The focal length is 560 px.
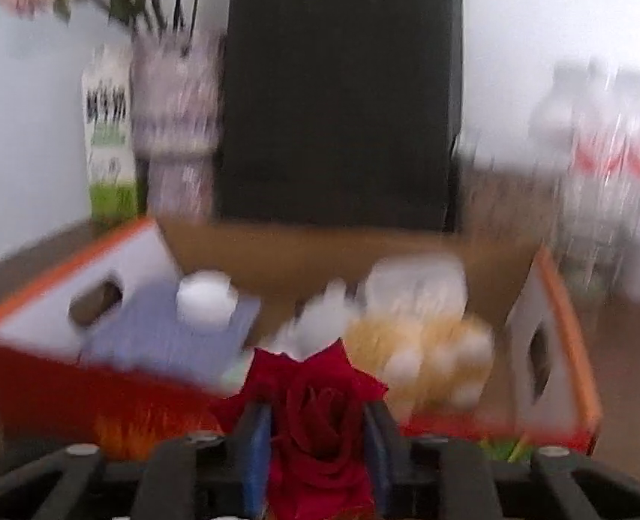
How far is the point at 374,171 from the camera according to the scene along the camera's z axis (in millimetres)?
571

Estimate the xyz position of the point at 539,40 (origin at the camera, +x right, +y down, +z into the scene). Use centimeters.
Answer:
(25.0, -25.2, 56.8)

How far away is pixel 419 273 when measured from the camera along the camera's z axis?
1.178ft

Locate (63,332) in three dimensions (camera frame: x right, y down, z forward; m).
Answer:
(-0.171, 0.047, 0.343)

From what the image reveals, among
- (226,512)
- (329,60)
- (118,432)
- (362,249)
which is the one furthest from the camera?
(329,60)

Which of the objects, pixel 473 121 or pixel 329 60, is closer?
pixel 329 60

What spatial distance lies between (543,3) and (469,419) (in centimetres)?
47.9

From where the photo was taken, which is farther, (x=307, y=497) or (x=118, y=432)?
(x=118, y=432)

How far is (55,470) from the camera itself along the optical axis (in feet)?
0.26

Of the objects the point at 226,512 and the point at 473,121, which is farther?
the point at 473,121

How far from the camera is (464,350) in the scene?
0.31 metres

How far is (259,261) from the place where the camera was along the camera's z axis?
46.6 cm

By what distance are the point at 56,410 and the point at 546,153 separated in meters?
0.49

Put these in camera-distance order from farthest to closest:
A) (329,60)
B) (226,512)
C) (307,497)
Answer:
(329,60)
(307,497)
(226,512)

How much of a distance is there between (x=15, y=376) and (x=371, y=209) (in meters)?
0.40

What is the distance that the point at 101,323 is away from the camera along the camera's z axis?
14.84 inches

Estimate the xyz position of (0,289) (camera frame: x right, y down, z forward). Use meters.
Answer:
(-0.328, 0.027, 0.507)

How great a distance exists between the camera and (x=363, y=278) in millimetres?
447

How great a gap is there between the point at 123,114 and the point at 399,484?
2.244 ft

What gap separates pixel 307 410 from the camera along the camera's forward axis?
0.13 metres

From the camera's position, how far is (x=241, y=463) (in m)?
0.10

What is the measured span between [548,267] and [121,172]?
0.55 m

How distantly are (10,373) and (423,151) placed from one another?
16.57 inches
